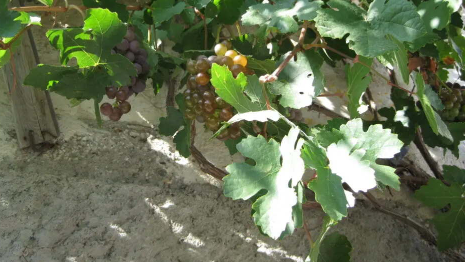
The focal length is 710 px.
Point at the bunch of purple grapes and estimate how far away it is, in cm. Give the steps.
Location: (136, 81)
Edge pixels: (115, 120), (133, 28)
Span in pixels = sqrt((133 - 115)^2 + (120 - 28)^2) = 94 px
Physical span: about 14.8 cm
Depth = focal length * physical span / span in pixels = 710 * 14.8 / 94 = 111.8 cm
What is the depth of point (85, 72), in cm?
106.2
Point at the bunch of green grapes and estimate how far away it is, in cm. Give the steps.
Location: (207, 93)
Edge pixels: (209, 128), (217, 43)
Span in pixels = sqrt((217 - 209)^2 + (128 - 43)^2) = 85 px
Physical span: about 12.5 cm
Depth = focal length * physical span / span in pixels = 710 * 12.5 / 85 = 104.4 cm
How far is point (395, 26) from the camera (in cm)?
93.0
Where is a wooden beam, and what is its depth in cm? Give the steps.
Location: (29, 98)
Edge pixels: (21, 36), (38, 145)
Span in pixels = sqrt((38 - 21)^2 + (145 - 36)^2) = 110 px
Physical span: about 21.2 cm
Depth = focal length * physical span / span in pixels = 710 * 21.2 / 110 = 136.8 cm
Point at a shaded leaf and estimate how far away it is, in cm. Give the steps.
Location: (267, 181)
Edge pixels: (261, 135), (269, 236)
Span in pixels = sqrt((269 - 261)^2 + (236 - 135)^2) = 101 px
Physical span: about 12.5 cm
Depth = focal length * physical span / span in pixels = 710 * 12.5 / 101 = 87.9 cm
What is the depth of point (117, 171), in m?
1.368
